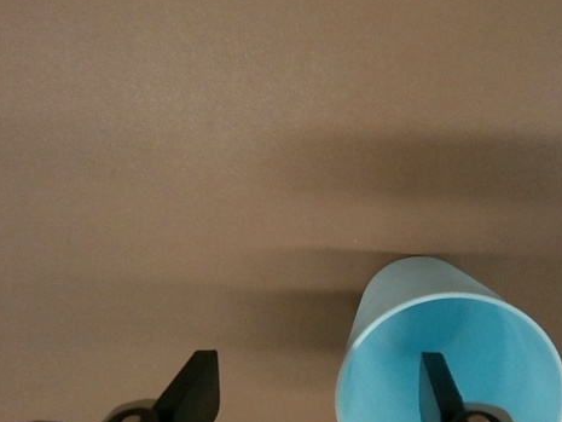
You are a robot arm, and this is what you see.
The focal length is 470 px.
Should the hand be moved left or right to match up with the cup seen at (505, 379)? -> For the cup seen at (505, 379), it's right.
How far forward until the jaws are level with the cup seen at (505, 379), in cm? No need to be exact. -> 2 cm in the pointing direction.
